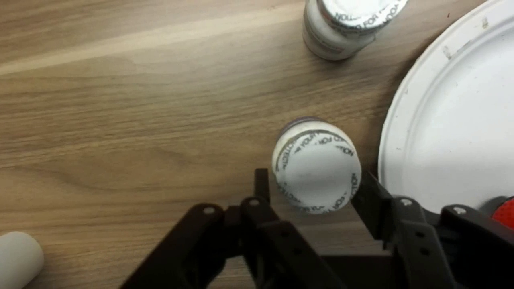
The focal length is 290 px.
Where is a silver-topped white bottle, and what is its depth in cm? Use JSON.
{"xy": [321, 171], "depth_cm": 14.2}
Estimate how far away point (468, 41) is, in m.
0.179
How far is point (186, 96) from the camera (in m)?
0.222
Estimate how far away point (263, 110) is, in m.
0.217
